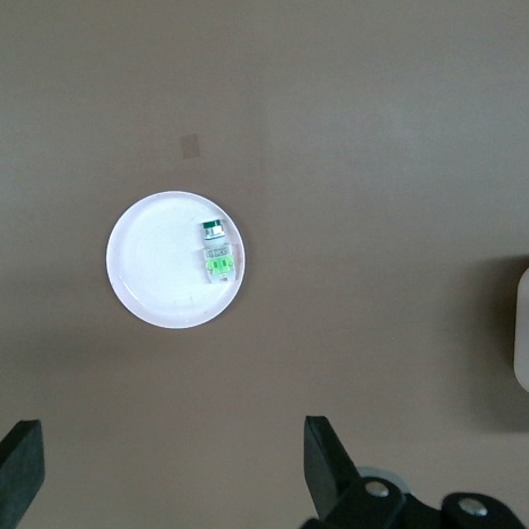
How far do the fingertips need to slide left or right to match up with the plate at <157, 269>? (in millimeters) 55 millimeters to the left
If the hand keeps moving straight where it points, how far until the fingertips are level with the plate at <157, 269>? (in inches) 17.5 inches
